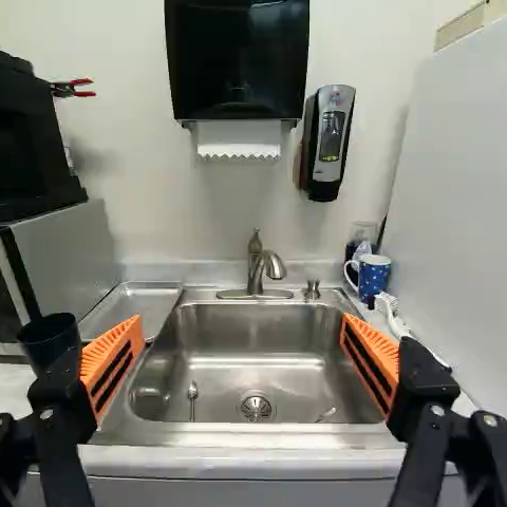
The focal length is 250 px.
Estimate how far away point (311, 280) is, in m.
0.833
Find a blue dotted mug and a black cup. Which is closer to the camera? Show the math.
Blue dotted mug: at (372, 266), depth ~ 74.9 cm
Black cup: at (43, 349), depth ~ 41.0 cm
Comparison: 41.0 < 74.9
Closer: black cup
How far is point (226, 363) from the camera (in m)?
0.837
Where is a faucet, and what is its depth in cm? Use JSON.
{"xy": [264, 261], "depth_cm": 65.2}
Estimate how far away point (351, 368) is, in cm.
68.6
